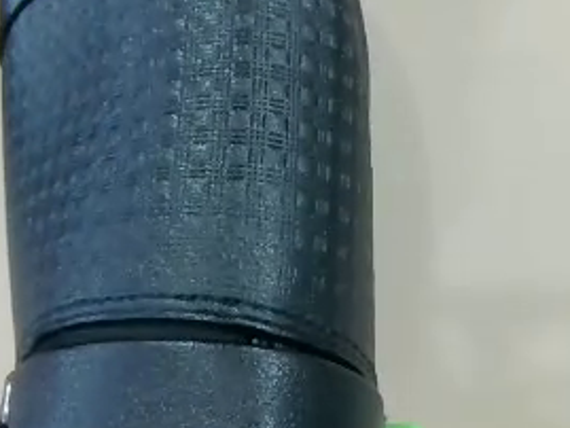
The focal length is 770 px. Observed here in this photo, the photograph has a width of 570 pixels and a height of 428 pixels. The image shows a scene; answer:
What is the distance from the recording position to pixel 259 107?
0.389ft

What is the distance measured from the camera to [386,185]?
0.339 metres

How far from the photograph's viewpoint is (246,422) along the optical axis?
10.1 cm

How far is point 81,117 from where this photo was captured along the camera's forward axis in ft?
0.410

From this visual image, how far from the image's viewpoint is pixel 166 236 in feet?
0.366

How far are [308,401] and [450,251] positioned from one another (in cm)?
23.4

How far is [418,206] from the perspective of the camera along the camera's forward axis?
0.335 m

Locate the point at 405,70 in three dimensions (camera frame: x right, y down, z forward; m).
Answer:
(0.054, -0.066, 0.345)

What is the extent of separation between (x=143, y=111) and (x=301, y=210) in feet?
0.098

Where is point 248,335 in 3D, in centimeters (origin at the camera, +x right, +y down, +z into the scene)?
(-0.5, 1.7, 10.8)

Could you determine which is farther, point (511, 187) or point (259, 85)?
point (511, 187)

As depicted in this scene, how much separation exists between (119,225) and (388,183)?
0.236 m

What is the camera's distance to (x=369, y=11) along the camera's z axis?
35.3cm

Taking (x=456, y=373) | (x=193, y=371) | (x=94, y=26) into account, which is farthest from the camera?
(x=456, y=373)

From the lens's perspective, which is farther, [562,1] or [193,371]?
[562,1]

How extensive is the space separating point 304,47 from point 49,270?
0.054m

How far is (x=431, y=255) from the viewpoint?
330 millimetres
